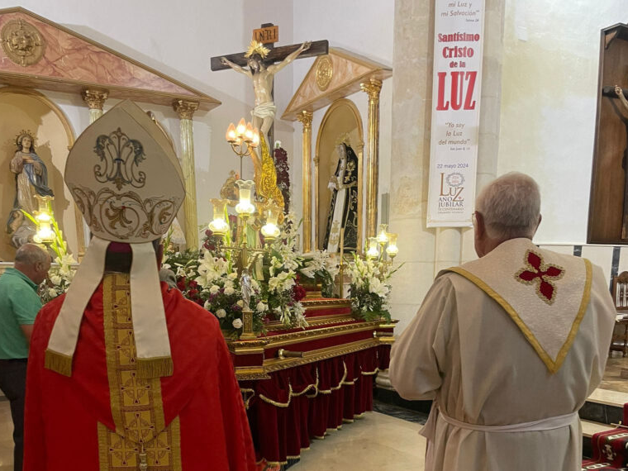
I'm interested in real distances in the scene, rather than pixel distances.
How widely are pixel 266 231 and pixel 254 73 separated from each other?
4.22 meters

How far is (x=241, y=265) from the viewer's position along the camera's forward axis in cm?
346

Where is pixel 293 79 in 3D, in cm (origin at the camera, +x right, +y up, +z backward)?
(-49, 381, -1037)

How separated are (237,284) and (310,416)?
5.39 feet

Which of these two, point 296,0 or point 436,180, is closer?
point 436,180

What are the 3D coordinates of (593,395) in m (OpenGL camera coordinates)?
(2.69, -1.54, -4.09)

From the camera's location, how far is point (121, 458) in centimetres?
138

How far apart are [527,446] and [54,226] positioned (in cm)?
394

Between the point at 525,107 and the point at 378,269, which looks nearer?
the point at 378,269

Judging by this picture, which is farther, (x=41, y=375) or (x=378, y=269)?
(x=378, y=269)

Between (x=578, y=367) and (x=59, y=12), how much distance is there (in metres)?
9.25

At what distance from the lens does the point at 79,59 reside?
23.6 ft

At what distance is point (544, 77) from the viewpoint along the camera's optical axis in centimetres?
666

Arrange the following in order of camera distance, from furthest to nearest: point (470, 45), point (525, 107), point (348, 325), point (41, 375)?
point (525, 107) → point (470, 45) → point (348, 325) → point (41, 375)

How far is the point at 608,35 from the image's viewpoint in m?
6.63

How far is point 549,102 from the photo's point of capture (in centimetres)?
672

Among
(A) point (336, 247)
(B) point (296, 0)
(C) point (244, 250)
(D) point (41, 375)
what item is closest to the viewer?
(D) point (41, 375)

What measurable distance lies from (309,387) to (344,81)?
604 cm

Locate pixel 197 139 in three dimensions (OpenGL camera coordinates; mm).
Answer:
(-2421, 2007, -8847)

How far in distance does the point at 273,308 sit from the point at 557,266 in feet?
7.97

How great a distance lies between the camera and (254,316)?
3.39 meters

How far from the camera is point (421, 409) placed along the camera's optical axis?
4963 mm

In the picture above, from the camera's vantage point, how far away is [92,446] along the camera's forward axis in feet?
4.45
